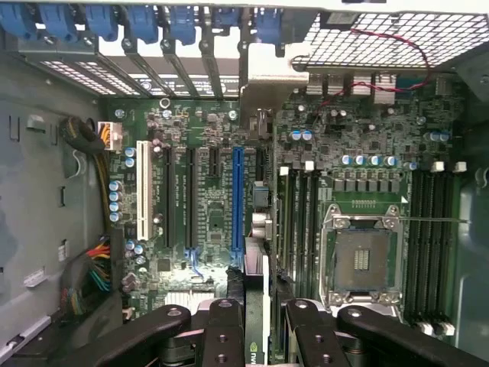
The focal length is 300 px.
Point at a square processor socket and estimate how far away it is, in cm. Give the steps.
Position in the image: (364, 263)
Endpoints: (335, 260), (395, 260)
Size in the image = 395 - 335 = 60 px
True size ≈ 5.6 cm
Distance = focal length * true size / size in the image = 300 * 5.6 / 60 = 28.0 cm
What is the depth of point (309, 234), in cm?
27.4
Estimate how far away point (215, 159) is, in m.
0.26
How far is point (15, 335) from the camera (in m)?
0.17
